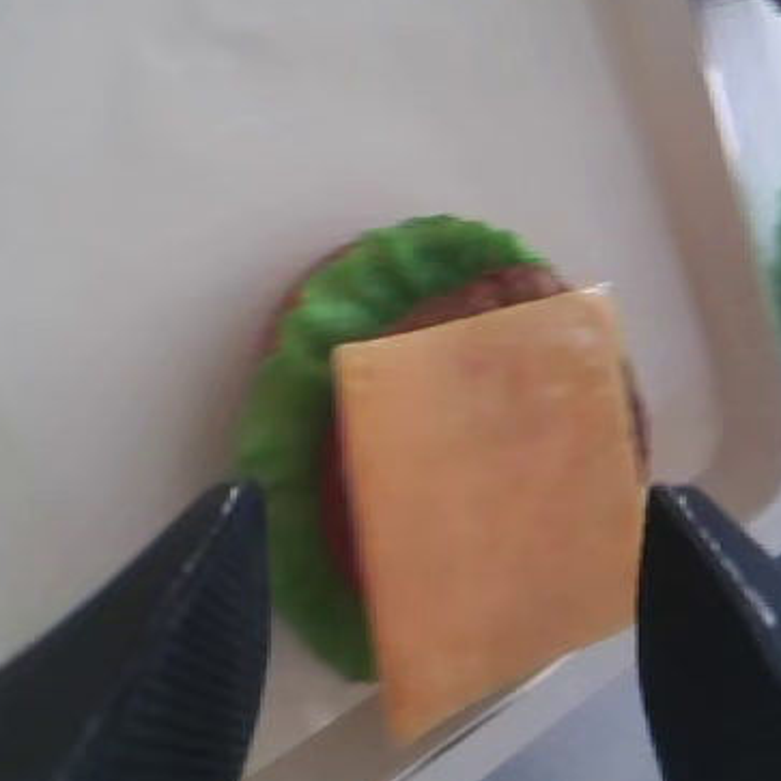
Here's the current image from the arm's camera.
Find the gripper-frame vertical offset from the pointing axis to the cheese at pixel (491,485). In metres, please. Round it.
It's 0.05 metres down in the gripper's frame.

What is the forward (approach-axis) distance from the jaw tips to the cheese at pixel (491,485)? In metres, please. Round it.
Around 0.08 metres to go.

